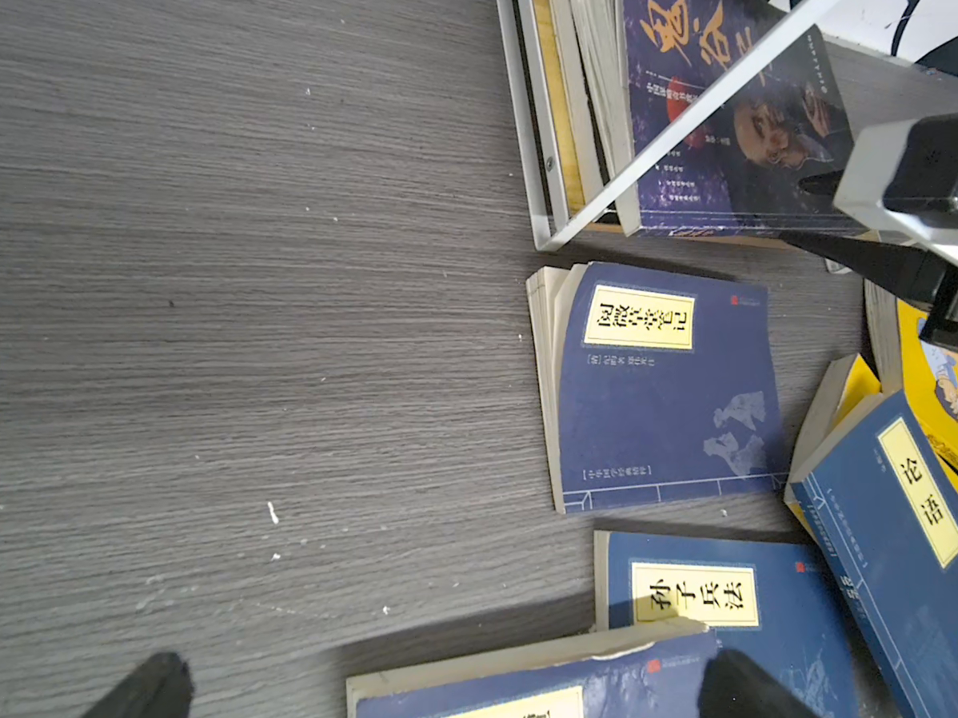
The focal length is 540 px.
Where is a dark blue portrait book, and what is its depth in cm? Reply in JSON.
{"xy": [660, 404], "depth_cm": 32.5}
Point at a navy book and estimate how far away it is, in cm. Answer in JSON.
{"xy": [948, 631], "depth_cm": 34.6}
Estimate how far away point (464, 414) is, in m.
0.288
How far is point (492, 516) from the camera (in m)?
0.280
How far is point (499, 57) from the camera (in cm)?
35.9
